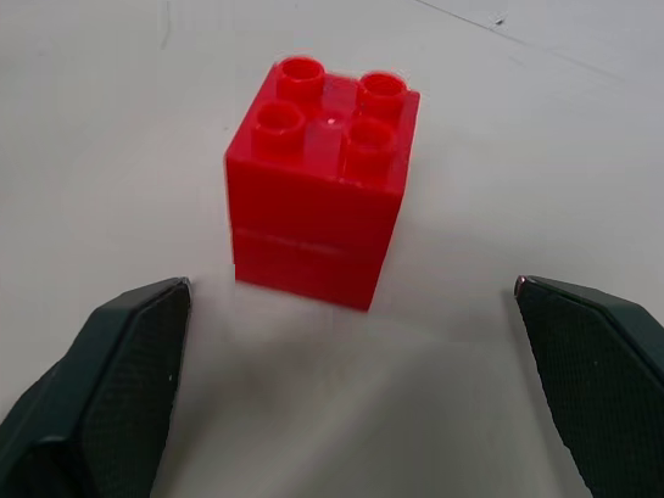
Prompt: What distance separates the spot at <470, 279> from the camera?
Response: 4.4 in or so.

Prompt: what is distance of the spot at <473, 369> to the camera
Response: Depth: 3.9 in.

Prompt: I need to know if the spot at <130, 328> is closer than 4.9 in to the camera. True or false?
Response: true

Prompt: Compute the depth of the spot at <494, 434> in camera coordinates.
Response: The camera is 3.6 in from the spot at <494, 434>.

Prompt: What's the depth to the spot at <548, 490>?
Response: Its depth is about 3.4 in.

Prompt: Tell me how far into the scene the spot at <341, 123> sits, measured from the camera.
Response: Roughly 3.5 in from the viewpoint.

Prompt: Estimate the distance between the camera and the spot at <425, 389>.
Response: About 3.8 in from the camera.

